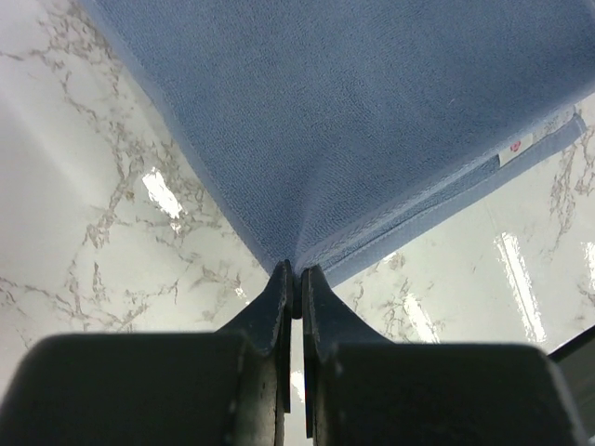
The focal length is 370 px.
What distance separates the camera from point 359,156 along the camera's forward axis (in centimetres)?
19.7

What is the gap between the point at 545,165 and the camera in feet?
0.876

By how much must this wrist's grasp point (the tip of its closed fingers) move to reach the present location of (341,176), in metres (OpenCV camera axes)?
(0.022, -0.044, 0.044)

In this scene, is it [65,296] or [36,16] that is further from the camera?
[65,296]

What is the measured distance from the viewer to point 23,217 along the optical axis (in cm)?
19.6

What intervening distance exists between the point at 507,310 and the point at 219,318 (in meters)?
0.231

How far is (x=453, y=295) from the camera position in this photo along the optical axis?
0.919 feet

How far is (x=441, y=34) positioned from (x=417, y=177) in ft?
0.284

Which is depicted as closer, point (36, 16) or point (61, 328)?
point (36, 16)

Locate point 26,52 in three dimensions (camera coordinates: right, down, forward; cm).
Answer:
(-13.6, -8.4, 17.7)

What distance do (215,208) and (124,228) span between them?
0.174 ft

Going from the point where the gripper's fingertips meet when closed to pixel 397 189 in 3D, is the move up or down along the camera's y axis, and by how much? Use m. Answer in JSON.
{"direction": "up", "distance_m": 0.037}

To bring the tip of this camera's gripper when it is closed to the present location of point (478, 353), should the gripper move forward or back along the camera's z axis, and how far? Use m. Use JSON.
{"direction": "back", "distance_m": 0.117}

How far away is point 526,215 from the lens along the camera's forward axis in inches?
10.84

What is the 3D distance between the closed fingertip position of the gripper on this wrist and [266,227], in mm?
49

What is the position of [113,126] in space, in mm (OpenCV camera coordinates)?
(-102, -53, 195)

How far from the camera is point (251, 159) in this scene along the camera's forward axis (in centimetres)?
19.3

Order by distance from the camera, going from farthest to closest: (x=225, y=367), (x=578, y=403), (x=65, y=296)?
(x=578, y=403) > (x=65, y=296) > (x=225, y=367)

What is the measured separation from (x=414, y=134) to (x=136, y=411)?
0.657 feet

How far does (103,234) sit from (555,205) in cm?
31.9

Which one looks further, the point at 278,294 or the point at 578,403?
the point at 578,403

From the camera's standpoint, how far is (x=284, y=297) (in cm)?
10.2

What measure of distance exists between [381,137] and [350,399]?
185mm

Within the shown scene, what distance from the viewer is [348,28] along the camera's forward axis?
198mm

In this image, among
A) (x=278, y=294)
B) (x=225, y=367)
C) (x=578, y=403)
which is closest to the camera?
(x=225, y=367)

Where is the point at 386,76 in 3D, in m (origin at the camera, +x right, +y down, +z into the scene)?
(0.047, -0.083, 0.203)

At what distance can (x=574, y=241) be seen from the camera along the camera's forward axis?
0.965 feet
